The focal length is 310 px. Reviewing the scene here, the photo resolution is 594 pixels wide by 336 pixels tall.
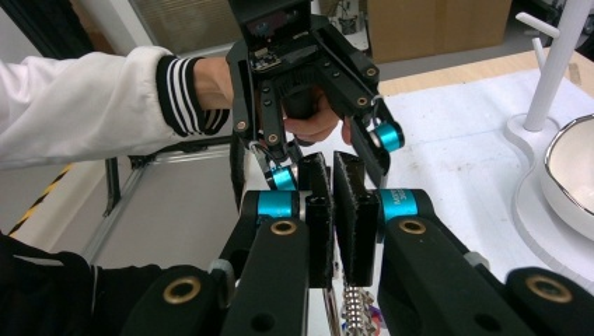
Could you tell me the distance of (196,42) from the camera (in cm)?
247.7

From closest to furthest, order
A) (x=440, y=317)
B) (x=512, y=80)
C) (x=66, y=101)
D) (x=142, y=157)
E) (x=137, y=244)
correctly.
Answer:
1. (x=440, y=317)
2. (x=66, y=101)
3. (x=512, y=80)
4. (x=137, y=244)
5. (x=142, y=157)

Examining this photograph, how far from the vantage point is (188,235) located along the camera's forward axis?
4.158 feet

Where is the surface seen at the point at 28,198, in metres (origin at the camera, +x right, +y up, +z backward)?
(-1.563, -0.179, -1.763)

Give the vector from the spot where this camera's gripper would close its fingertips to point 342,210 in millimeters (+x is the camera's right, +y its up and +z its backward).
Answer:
(5, -6, 21)

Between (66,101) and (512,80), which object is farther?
(512,80)

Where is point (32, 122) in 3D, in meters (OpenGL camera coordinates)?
(-0.268, 0.046, -0.307)

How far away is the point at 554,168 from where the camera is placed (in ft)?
0.955

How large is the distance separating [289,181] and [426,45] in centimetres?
202.2

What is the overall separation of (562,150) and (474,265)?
322 millimetres

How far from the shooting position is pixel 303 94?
0.773 ft

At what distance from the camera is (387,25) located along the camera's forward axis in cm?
183.0

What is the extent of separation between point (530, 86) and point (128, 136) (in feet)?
1.880

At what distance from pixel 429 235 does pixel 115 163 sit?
166.0 cm

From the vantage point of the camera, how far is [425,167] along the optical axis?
1.333 ft

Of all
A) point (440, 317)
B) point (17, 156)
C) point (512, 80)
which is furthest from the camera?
point (512, 80)

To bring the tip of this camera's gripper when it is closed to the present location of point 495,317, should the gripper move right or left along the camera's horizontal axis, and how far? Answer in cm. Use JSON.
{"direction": "right", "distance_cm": 2.0}

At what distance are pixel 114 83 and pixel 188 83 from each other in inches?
3.07

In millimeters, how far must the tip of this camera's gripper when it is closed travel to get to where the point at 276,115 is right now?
82

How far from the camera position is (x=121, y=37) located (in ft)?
7.709

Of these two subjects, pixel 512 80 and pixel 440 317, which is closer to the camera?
pixel 440 317

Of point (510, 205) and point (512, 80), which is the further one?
point (512, 80)

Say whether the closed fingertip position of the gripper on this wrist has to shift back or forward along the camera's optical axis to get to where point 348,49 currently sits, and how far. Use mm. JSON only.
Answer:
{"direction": "forward", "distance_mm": 79}

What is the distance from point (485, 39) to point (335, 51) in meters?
2.012

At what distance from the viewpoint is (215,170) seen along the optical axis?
1546 mm

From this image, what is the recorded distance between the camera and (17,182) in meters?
1.925

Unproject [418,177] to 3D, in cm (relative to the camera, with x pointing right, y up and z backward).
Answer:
(15.8, -1.3, -39.6)
